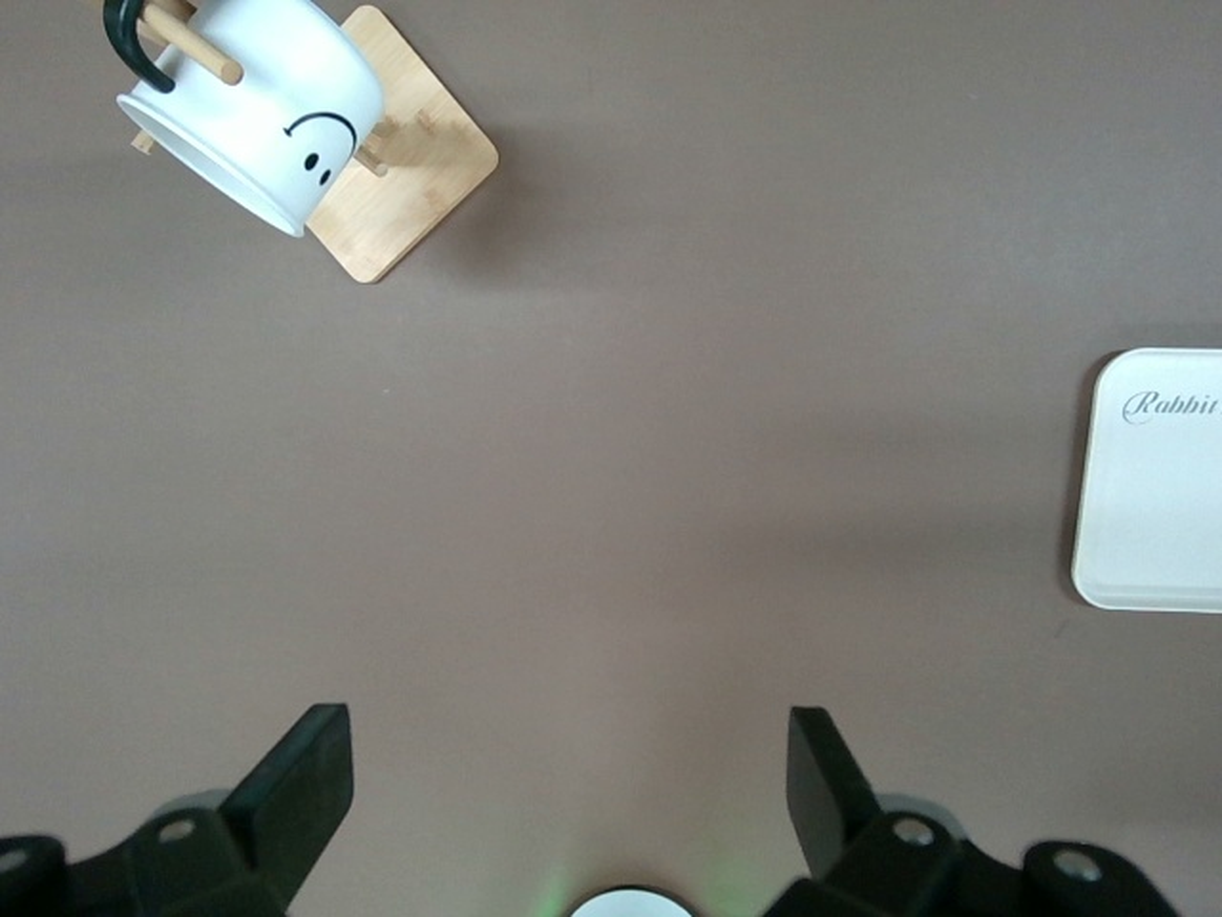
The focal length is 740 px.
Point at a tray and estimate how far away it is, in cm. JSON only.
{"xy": [1148, 549], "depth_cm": 62.4}
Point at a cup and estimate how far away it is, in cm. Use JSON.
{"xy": [270, 138], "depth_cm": 33.7}
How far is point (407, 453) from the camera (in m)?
0.656
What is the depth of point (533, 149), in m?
0.605
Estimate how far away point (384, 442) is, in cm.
65.6
